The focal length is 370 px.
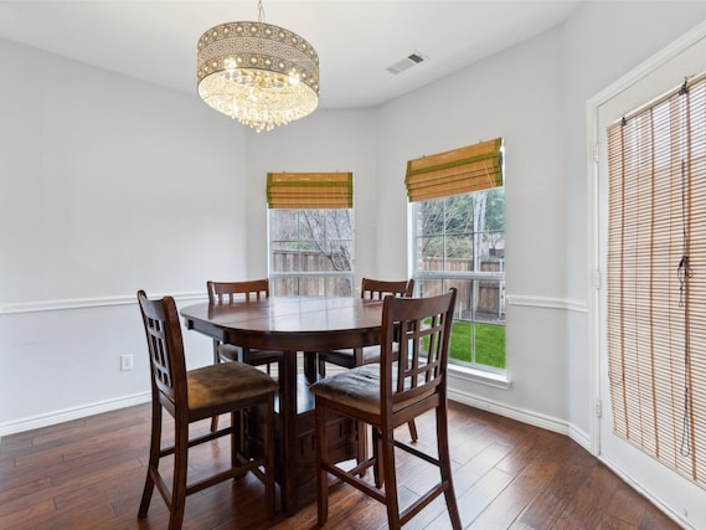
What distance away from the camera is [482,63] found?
284 cm

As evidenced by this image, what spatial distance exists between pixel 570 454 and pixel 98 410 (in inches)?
125

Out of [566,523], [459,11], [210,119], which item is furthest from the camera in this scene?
[210,119]

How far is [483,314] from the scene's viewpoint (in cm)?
297

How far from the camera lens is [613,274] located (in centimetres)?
203

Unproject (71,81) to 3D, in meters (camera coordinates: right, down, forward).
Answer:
(-2.04, -1.33, 2.61)

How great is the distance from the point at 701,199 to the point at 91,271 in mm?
3541

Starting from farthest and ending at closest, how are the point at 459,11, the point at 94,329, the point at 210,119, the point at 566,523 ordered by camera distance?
the point at 210,119 → the point at 94,329 → the point at 459,11 → the point at 566,523

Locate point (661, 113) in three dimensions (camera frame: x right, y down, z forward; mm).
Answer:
(1365, -670, 1705)

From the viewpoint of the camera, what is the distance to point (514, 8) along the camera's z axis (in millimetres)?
2255

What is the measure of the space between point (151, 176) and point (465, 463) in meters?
3.05

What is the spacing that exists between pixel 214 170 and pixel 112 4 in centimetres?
142

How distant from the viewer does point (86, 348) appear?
2.67 metres

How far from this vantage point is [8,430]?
7.65 feet

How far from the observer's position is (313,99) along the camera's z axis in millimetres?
2040

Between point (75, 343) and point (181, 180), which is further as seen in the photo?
point (181, 180)

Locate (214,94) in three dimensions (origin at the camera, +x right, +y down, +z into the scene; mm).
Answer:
(-738, -900, 1944)

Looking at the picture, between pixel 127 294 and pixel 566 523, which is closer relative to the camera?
pixel 566 523

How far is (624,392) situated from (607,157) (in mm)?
1240

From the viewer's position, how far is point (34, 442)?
2249 mm

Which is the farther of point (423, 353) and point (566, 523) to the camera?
point (423, 353)

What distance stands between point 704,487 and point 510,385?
3.99 feet

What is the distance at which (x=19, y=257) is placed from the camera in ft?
7.83
